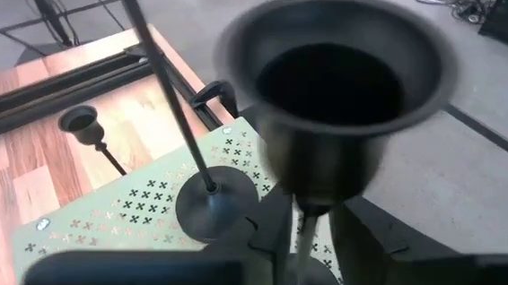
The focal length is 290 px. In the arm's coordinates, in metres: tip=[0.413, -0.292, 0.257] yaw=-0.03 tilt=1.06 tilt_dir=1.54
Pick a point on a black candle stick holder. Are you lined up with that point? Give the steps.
Black candle stick holder: pixel (78, 123)
Going straight down, the gripper lands: below the picture
Offset right in the picture ≈ -0.197 m
Offset up in the picture ≈ 0.127 m
Picture right, in the arm's axes = (cos(yaw), sin(yaw)) = (cos(-0.03), sin(-0.03)) = (1.000, -0.030)
Picture up, in the arm's axes = (-sin(yaw), cos(yaw)) = (0.030, 1.000)
Move = offset right * picture right + offset up * picture up = -0.197 * (1.000, -0.030) + 0.127 * (0.030, 1.000) = (-0.193, 0.133) m
Goal = tip + move = (0.413, -0.292) + (-0.193, 0.133) = (0.220, -0.159) m
Length of the move = sqrt((-0.193)^2 + 0.133^2) = 0.234 m
Lined up (within 0.02 m)? 0.234 >= 0.02, so no
